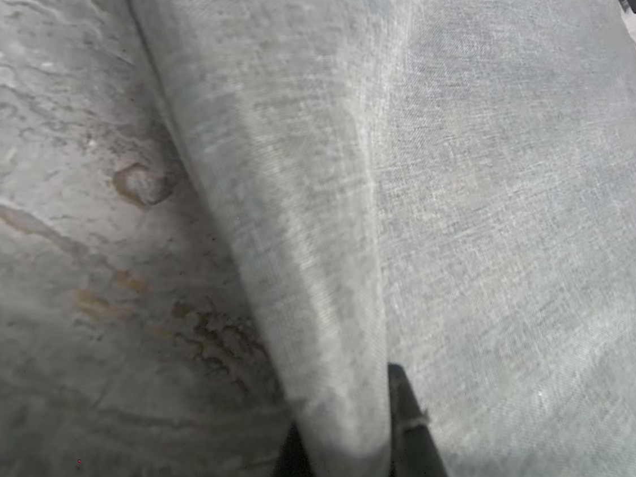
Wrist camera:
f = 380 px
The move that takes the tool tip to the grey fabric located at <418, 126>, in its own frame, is 0.02 m to the right, 0.05 m up and 0.05 m forward.
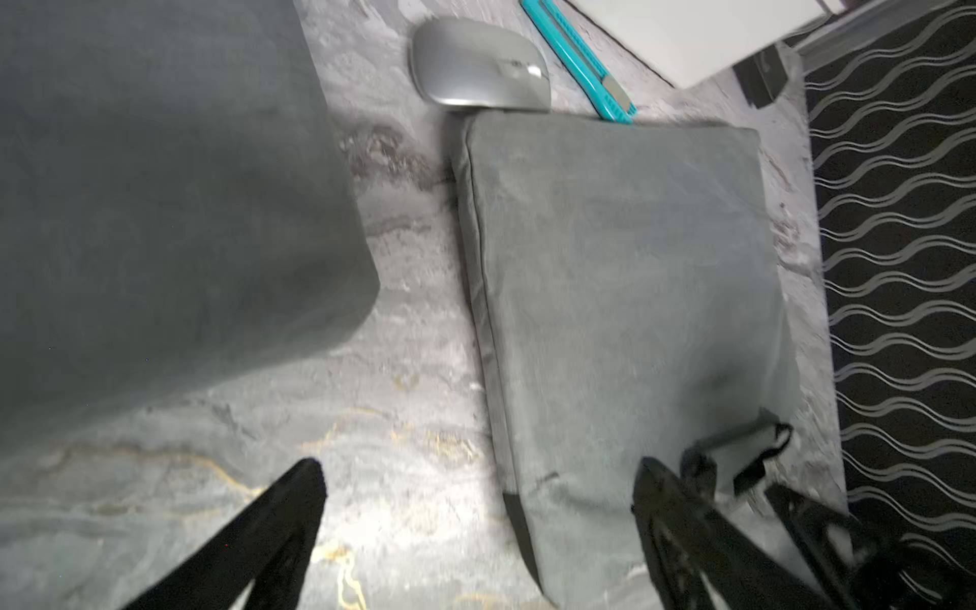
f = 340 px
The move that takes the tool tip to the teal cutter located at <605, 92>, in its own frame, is 0.11 m to the right, 0.10 m up and 0.28 m forward.
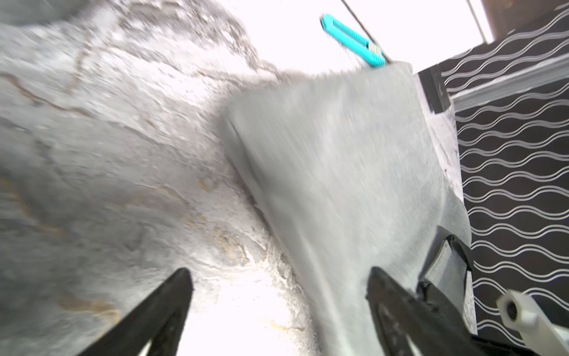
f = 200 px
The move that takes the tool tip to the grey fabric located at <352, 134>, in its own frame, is 0.08 m to the right, 0.02 m up and 0.16 m forward.
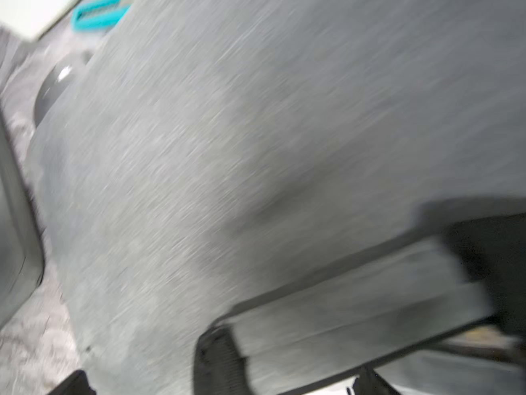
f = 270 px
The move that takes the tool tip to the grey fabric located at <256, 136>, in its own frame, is 0.01 m to the right, 0.07 m up and 0.10 m forward.
